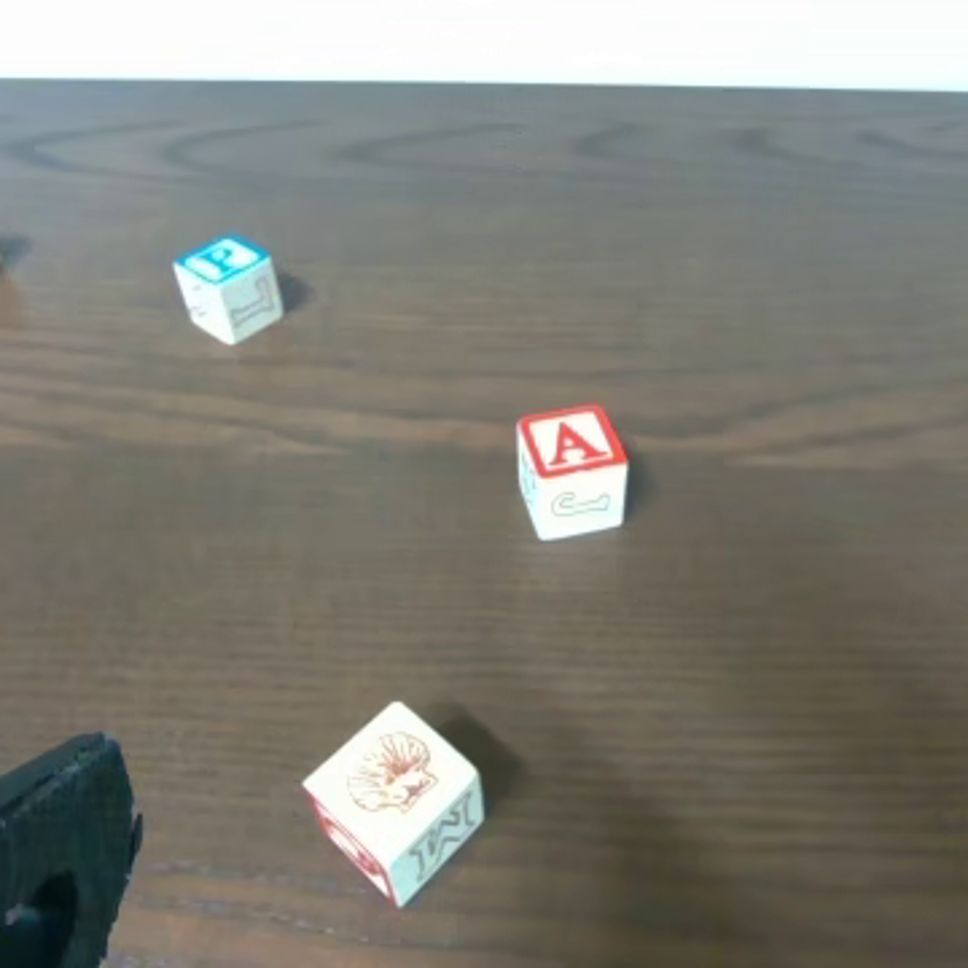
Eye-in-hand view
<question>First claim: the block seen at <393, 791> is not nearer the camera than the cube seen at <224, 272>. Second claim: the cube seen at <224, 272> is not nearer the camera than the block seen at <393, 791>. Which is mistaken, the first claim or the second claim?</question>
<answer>the first claim</answer>
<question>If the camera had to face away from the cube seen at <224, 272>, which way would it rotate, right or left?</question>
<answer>right</answer>
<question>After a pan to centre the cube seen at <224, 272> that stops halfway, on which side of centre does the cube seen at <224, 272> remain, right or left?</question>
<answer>left</answer>
